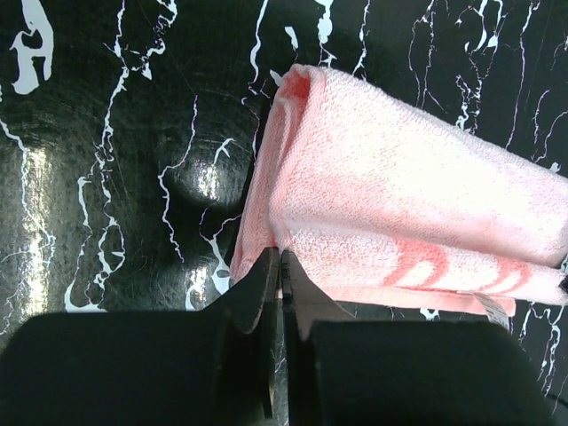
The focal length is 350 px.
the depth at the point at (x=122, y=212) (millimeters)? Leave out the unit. 160
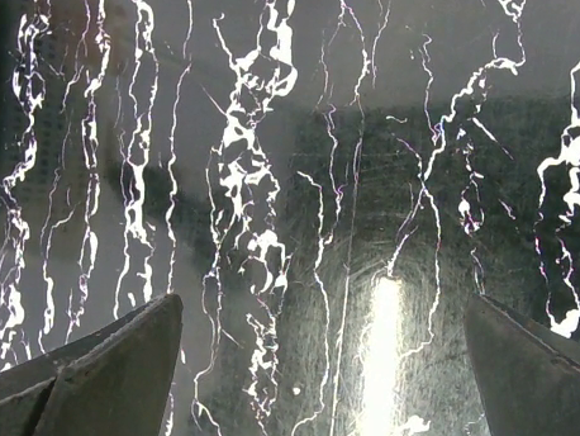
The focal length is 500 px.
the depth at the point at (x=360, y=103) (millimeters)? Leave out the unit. 312
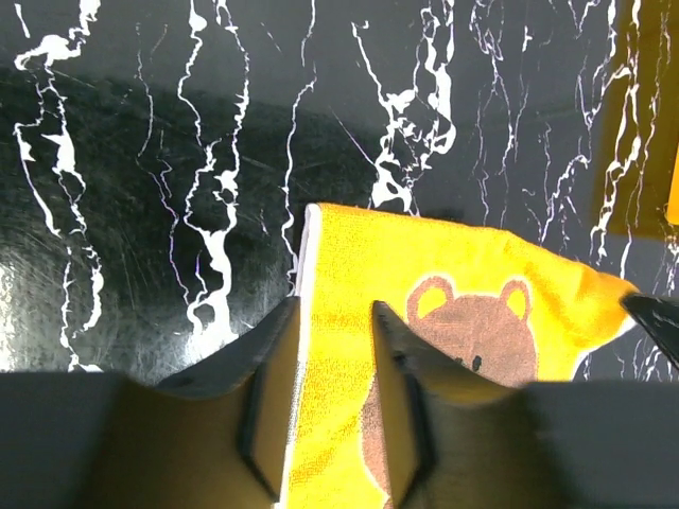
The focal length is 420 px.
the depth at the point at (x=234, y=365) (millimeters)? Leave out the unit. 85
